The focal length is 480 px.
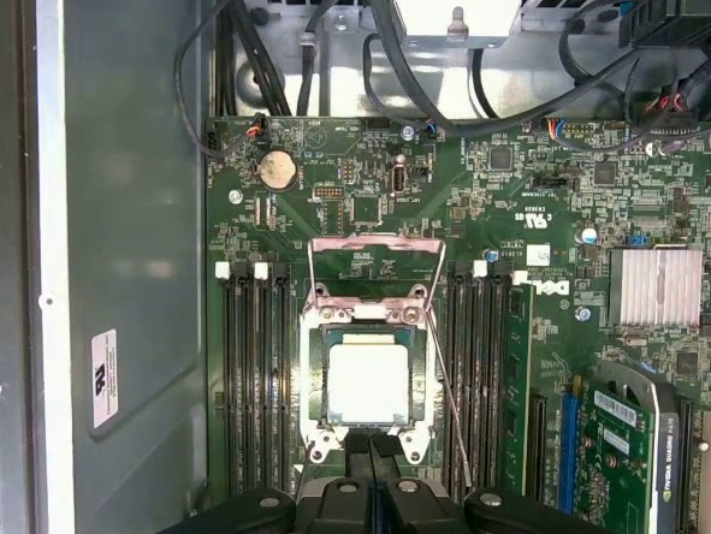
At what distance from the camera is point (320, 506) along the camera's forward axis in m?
0.103

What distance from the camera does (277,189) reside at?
0.263 m

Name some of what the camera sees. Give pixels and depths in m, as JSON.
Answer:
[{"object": "cpu", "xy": [367, 383], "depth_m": 0.265}, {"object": "open socket", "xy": [315, 380], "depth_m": 0.270}]

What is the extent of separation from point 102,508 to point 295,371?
125 millimetres

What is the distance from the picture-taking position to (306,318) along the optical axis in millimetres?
268

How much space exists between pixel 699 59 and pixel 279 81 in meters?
0.231

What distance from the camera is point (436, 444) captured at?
0.275 metres

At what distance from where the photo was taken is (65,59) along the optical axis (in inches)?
4.56

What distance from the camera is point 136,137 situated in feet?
0.593

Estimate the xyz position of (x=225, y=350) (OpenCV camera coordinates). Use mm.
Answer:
(-73, 47, 266)

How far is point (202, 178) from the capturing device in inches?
10.39

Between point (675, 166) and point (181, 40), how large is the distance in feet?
0.898

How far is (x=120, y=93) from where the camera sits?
0.168 m

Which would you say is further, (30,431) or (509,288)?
(509,288)

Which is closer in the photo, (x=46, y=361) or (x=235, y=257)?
(x=46, y=361)

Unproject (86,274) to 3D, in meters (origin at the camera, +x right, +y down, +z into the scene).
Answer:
(-0.084, 0.002, 0.145)

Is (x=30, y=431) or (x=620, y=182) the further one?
(x=620, y=182)

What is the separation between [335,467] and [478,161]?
193 millimetres
